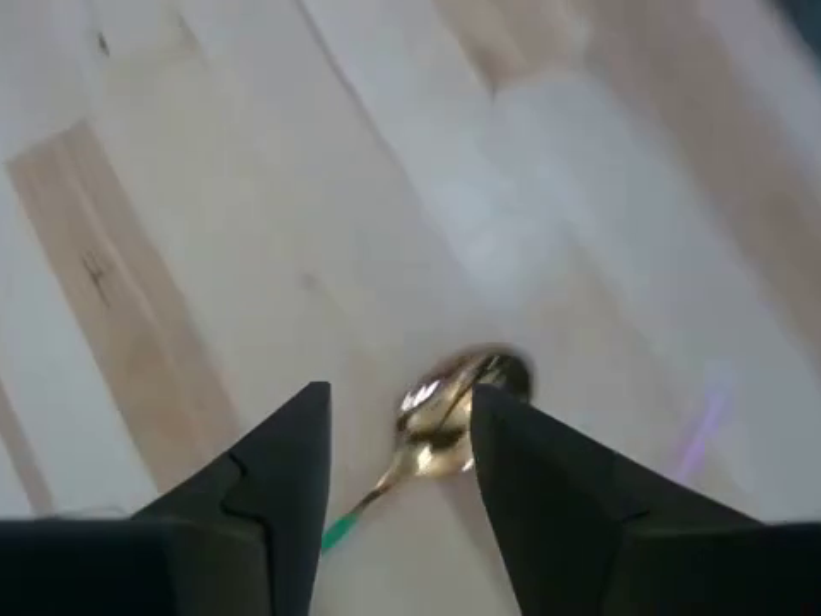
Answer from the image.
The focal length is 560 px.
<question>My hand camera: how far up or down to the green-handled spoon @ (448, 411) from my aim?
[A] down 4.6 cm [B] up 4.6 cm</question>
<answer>A</answer>
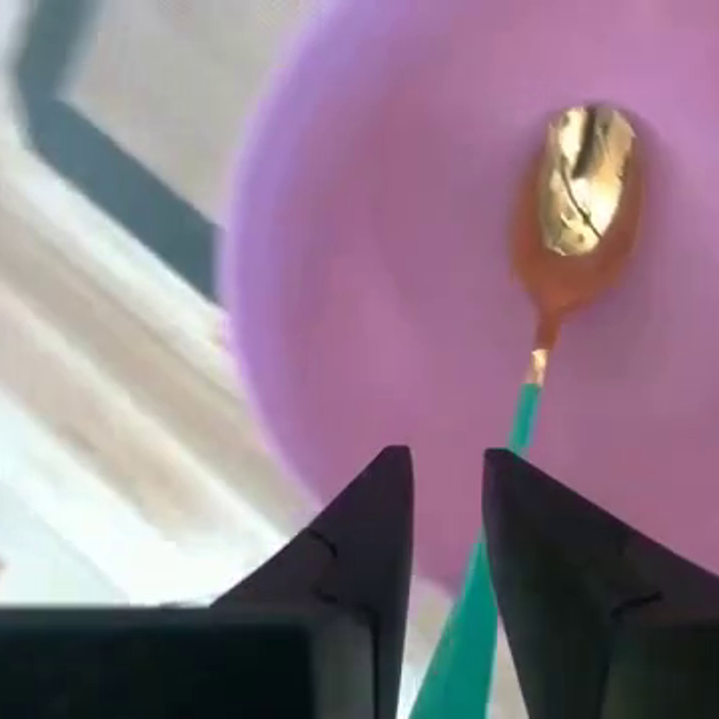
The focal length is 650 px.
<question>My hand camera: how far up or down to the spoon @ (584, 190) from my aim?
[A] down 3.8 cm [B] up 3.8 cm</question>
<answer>B</answer>
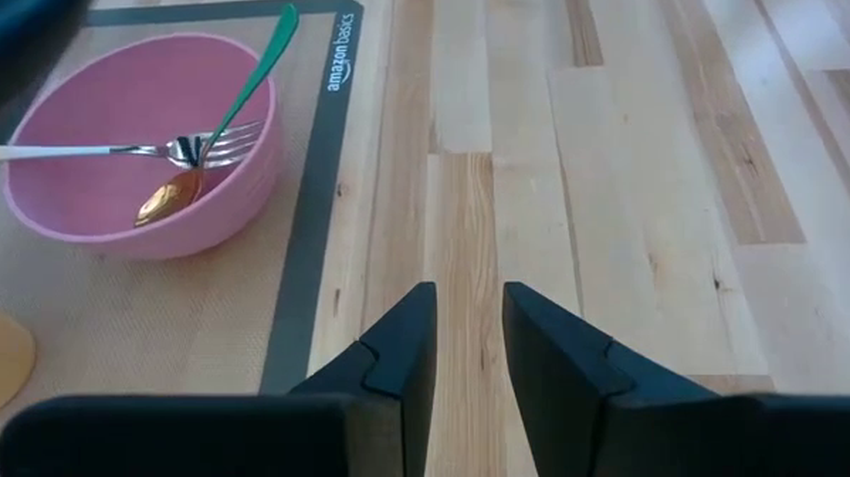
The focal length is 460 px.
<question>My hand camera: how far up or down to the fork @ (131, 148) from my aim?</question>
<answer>up 0.4 cm</answer>
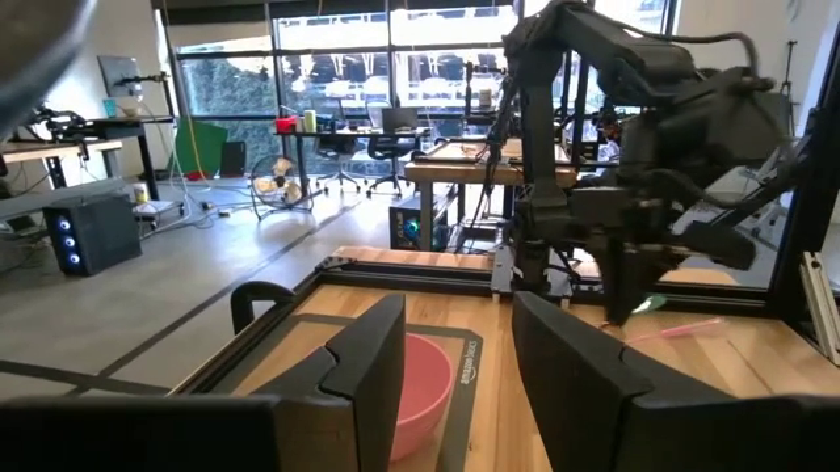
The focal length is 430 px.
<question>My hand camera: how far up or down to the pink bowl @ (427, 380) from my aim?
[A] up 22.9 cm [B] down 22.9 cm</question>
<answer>B</answer>
